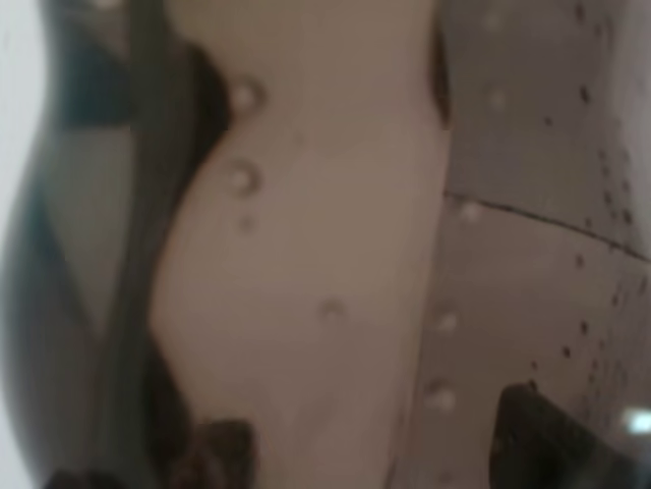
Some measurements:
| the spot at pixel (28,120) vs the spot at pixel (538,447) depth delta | 4 in |
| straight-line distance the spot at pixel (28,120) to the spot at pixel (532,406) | 7 in |
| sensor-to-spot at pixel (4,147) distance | 7 in |
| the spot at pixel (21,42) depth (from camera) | 7 in |
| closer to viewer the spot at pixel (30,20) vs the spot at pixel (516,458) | the spot at pixel (516,458) |
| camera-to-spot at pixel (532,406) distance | 4 in |
